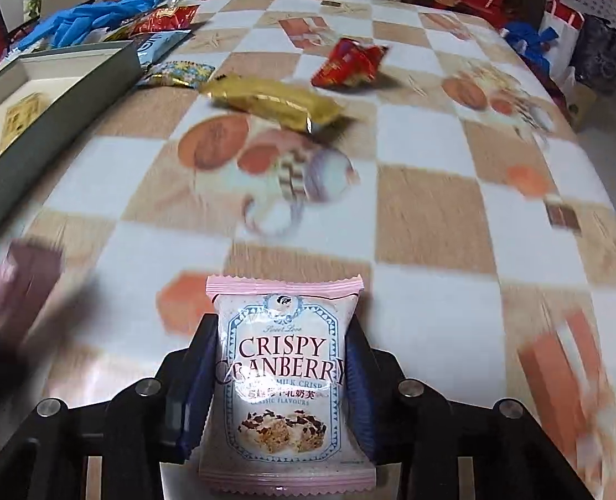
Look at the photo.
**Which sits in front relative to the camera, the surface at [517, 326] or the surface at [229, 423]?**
surface at [229, 423]

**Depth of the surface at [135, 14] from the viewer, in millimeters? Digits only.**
319

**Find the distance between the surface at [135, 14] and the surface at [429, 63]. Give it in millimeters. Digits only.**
361

